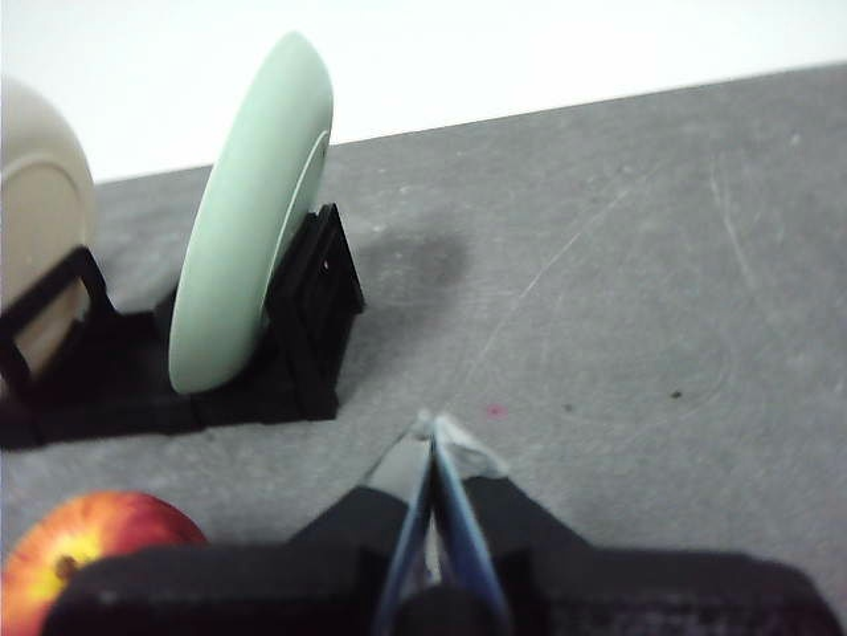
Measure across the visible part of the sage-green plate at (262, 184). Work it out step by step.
Physical span: about 18.1 cm
Edge pixels: (181, 393), (314, 51)
Span in the image = sqrt((314 - 181)^2 + (393 - 51)^2) = 367 px
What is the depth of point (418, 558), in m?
0.109
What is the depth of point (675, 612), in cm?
5.4
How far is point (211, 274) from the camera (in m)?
0.243
